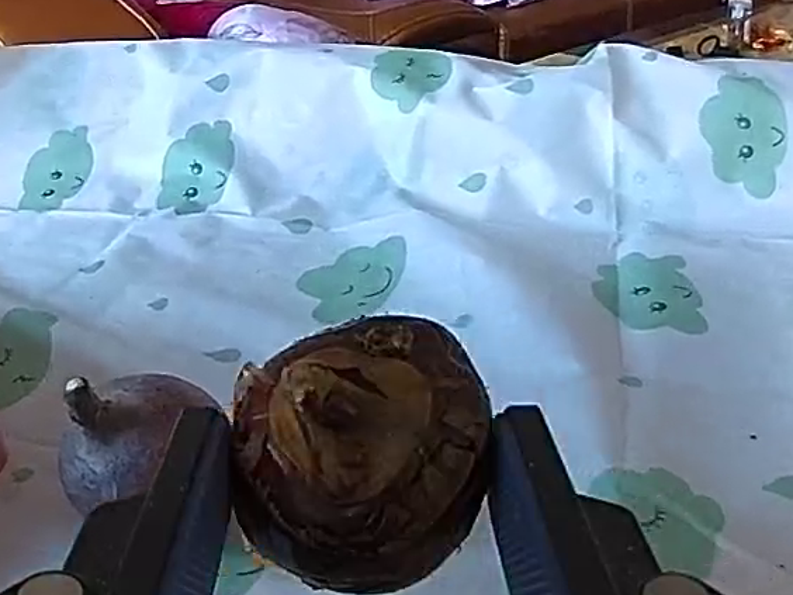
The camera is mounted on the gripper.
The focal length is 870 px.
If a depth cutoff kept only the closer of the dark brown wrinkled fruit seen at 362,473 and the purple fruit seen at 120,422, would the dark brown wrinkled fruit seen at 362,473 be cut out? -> No.
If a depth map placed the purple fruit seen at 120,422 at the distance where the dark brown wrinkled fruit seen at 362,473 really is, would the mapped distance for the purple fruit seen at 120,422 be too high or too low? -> Too low.
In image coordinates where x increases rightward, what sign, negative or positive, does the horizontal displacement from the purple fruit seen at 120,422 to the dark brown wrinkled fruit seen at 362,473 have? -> Positive.
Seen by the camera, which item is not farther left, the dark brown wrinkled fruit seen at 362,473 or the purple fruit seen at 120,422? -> The dark brown wrinkled fruit.
